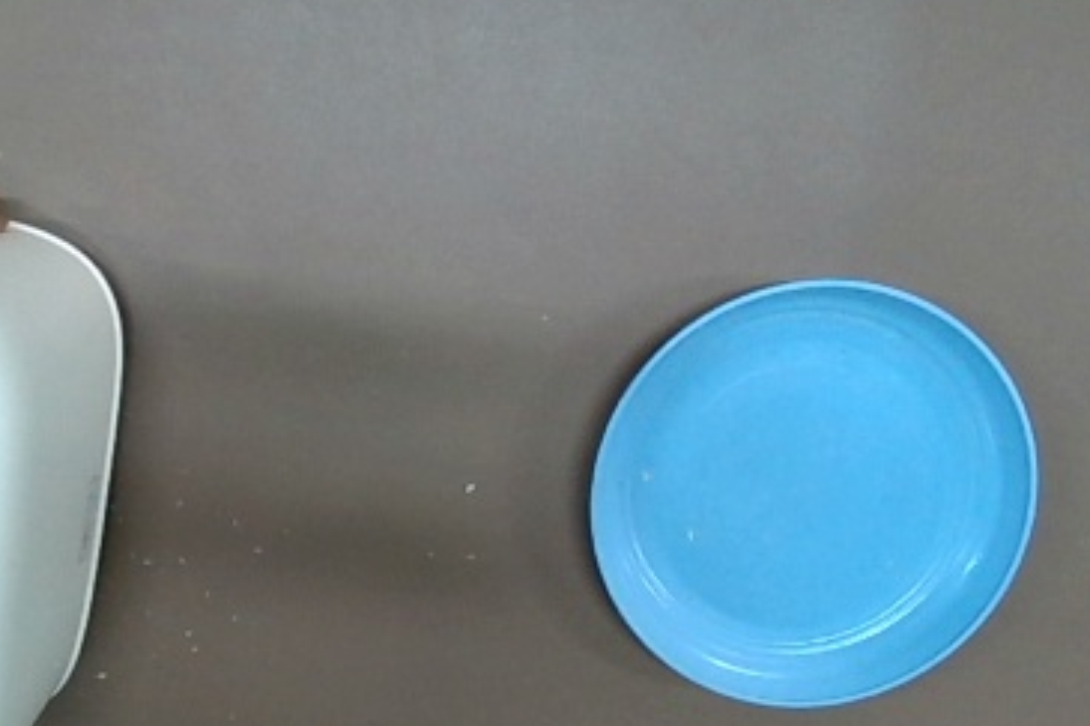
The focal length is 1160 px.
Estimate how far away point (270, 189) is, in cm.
51.0
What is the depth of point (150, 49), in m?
0.50
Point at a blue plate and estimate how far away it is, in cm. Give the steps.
Position in the image: (816, 473)
Opposite edges: (592, 494), (1034, 494)
Apparent size = 1034 - 592 = 442 px
Physical size ~ 19.8 cm
Depth = focal length * physical size / apparent size = 1160 * 19.8 / 442 = 52.0 cm
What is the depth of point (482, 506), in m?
0.54
